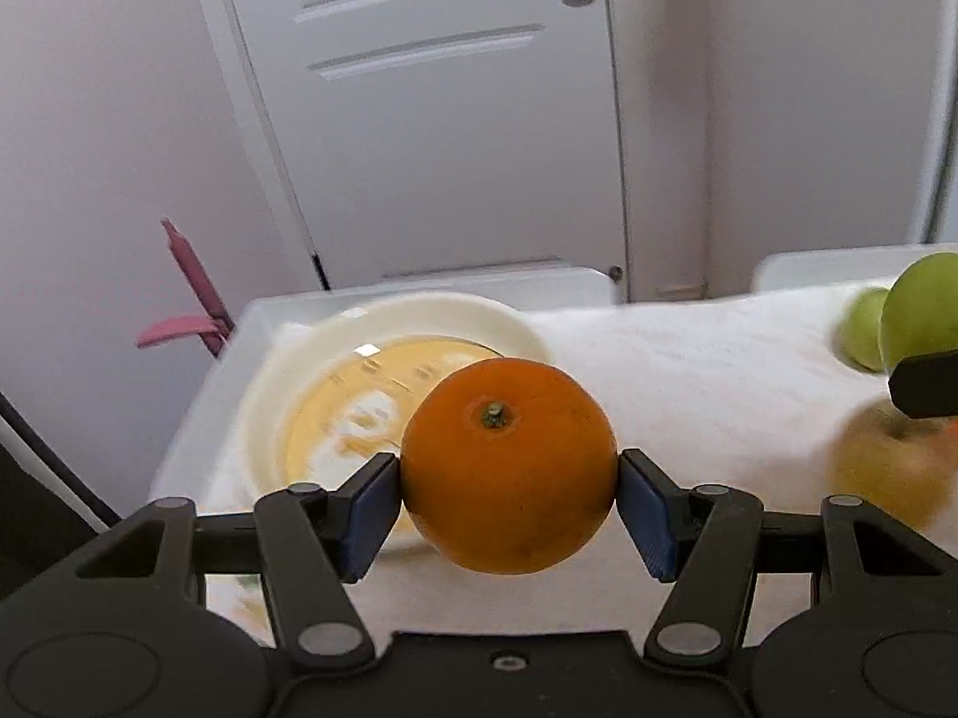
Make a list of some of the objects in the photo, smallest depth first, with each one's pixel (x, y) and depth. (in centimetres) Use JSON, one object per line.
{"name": "white plate", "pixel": [269, 404], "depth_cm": 37.1}
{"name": "pink plastic object", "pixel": [214, 328], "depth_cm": 58.3}

